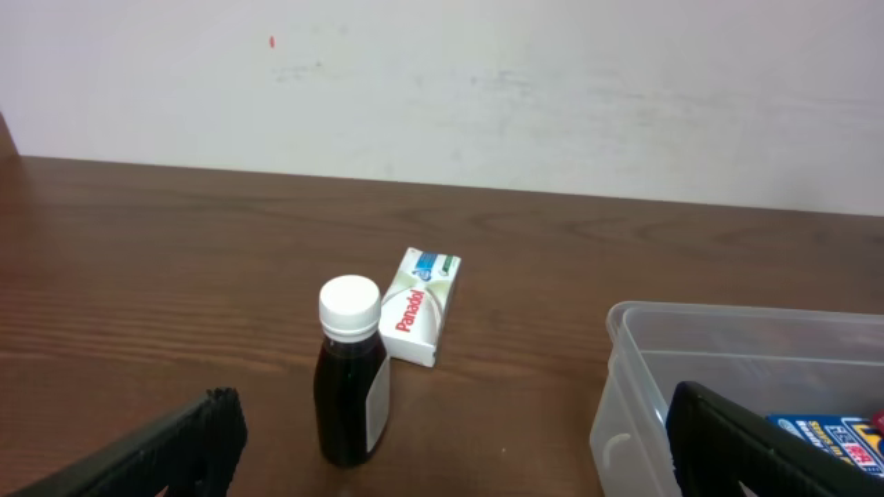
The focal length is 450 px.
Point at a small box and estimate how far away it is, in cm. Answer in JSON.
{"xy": [416, 301], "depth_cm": 35.0}
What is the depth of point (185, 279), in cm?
40.1
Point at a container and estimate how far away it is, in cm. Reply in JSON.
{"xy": [790, 361], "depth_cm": 26.7}
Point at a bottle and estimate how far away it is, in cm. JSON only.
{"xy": [351, 378], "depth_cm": 22.4}
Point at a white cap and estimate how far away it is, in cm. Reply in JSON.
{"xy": [348, 294], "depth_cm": 21.9}
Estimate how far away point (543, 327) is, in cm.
38.3
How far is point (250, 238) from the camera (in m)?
0.470
